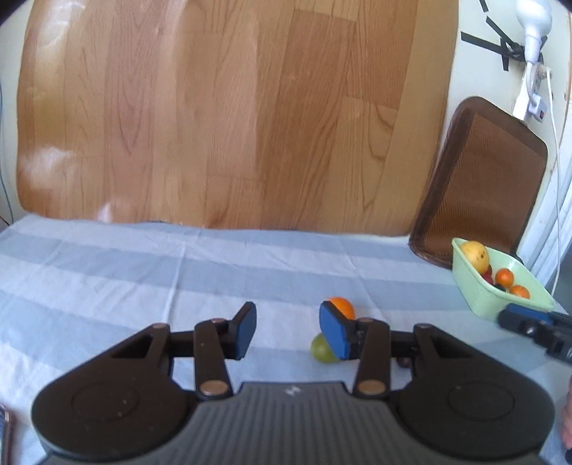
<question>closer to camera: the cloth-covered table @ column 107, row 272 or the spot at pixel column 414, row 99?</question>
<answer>The cloth-covered table @ column 107, row 272.</answer>
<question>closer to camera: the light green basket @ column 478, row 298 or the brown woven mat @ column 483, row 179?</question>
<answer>The light green basket.</answer>
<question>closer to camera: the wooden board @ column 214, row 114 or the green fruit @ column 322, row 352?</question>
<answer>The green fruit.</answer>
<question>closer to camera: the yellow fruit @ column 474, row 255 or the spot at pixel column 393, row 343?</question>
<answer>The spot at pixel column 393, row 343.</answer>
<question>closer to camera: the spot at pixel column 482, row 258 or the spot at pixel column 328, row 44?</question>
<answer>The spot at pixel column 328, row 44.</answer>
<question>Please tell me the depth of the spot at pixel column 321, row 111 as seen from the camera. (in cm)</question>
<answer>34.5 cm.</answer>
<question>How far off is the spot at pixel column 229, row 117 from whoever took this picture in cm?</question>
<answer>33.4 cm.</answer>
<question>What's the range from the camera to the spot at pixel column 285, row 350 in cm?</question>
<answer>21.6 cm.</answer>
